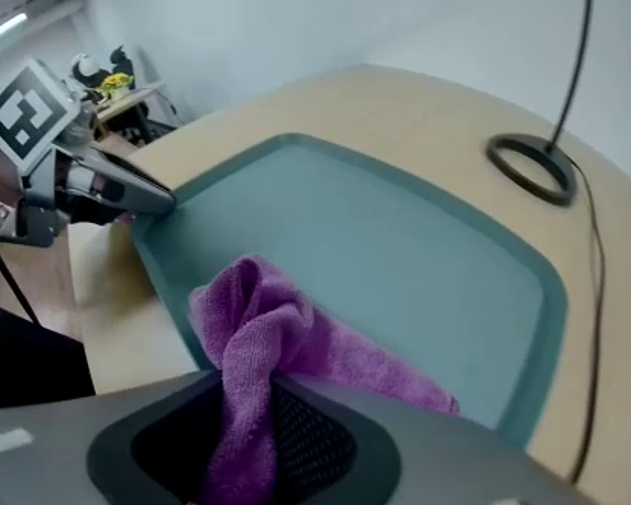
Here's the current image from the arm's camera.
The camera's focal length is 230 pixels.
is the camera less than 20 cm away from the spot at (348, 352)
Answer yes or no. yes
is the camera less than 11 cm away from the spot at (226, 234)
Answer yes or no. no
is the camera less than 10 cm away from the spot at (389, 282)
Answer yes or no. no
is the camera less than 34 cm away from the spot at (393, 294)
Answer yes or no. yes
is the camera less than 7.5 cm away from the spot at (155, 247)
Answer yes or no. no
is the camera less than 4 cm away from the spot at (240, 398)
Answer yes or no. no
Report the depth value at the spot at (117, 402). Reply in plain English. The distance from the camera to the spot at (117, 402) comes out to 4.8 cm.
